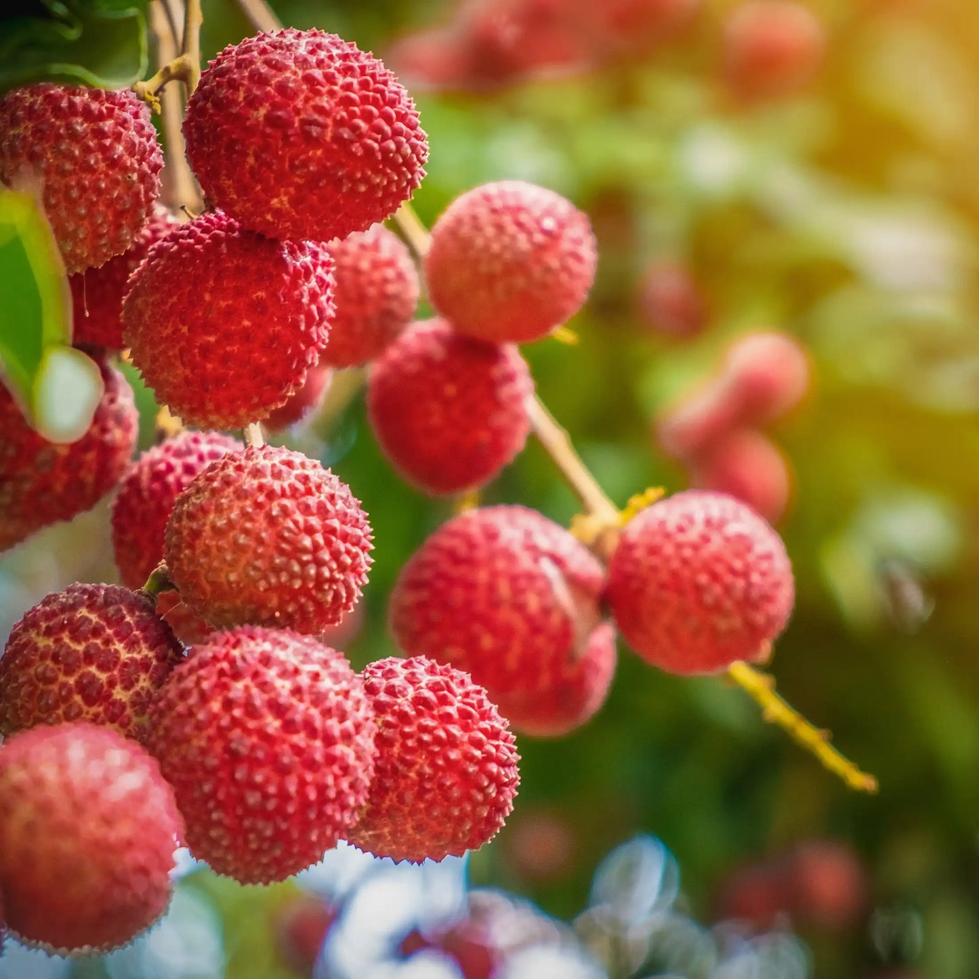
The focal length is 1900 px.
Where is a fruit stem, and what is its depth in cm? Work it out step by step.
Pixel: (798, 725)
Endpoints: (734, 664), (875, 792)
Span in pixels = √((875 - 734)² + (792 - 664)²) = 190 px
Real span ≈ 2.9 cm
Depth = focal length · real span / span in pixels = 1900 · 2.9 / 190 = 29.0 cm
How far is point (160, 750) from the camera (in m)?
0.210
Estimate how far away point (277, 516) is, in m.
0.226
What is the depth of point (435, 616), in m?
0.293
